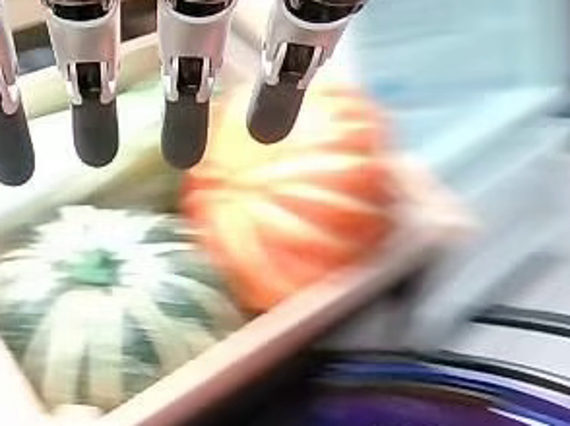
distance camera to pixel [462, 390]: 55.5 cm.
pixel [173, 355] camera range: 46.6 cm.
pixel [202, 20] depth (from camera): 14.8 cm.
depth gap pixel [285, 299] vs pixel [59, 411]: 15.6 cm.
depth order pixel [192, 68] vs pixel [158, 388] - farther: Pixel [158, 388].
